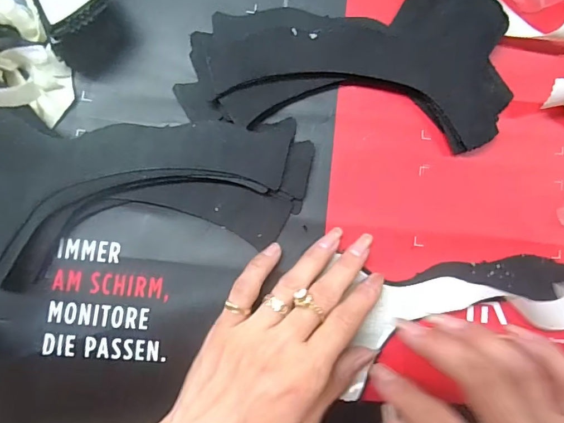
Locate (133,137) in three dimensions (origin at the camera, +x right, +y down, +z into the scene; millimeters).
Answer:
(-87, -45, 259)

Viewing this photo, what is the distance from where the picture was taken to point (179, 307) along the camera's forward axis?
27.0 cm

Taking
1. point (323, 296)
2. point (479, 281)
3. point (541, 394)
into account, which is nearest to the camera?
point (541, 394)

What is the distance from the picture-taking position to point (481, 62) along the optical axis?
26.3 centimetres

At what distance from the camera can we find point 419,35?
0.26m

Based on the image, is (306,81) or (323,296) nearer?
(323,296)

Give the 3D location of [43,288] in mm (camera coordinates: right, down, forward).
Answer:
(-140, 45, 268)

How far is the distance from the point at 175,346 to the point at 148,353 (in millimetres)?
16

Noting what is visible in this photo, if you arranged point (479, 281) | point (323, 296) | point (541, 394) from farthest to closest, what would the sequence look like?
1. point (479, 281)
2. point (323, 296)
3. point (541, 394)

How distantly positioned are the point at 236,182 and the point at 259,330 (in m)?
0.09

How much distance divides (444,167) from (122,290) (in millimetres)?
218

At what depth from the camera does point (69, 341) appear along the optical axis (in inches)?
10.51

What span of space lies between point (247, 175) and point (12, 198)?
133 millimetres

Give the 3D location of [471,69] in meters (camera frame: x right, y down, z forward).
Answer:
(0.122, -0.091, 0.261)

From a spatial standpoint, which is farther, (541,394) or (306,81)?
(306,81)

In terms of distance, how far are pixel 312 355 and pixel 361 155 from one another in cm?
12.9

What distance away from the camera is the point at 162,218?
0.887 feet

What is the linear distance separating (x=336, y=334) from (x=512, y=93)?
0.20 m

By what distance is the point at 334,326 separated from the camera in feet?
0.77

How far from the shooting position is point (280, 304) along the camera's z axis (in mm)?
243

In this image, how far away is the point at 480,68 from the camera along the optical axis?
0.864 feet

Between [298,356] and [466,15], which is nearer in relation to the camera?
[298,356]

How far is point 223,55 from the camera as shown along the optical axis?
264 mm
